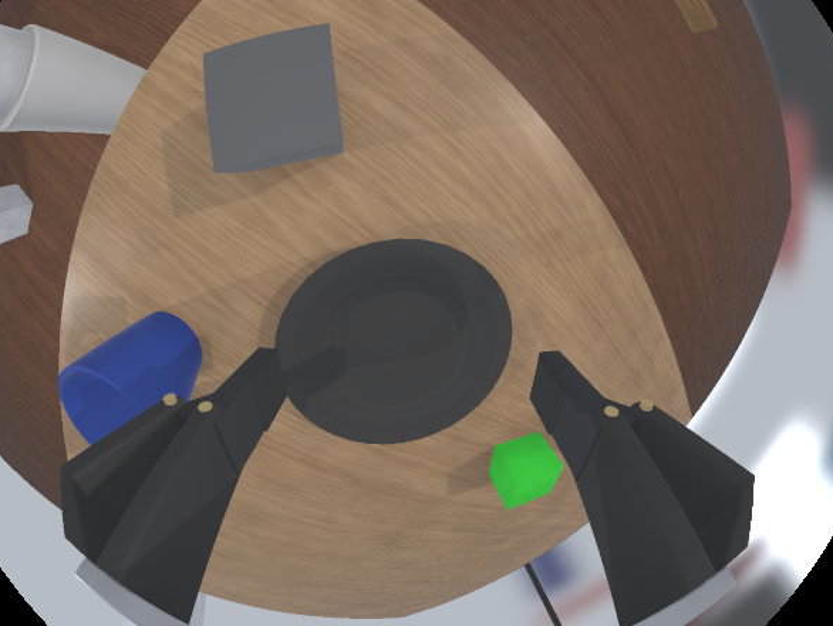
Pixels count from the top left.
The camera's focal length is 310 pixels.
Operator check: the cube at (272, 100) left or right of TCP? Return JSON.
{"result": "left"}
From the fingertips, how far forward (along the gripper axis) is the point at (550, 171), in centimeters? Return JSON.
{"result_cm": 9.6}
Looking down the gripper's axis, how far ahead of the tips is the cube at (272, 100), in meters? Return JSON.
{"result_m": 0.008}
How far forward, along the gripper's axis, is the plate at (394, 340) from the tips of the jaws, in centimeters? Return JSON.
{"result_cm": 7.8}
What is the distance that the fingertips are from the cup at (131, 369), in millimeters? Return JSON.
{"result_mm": 131}
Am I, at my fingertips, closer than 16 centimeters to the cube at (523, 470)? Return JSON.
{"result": false}
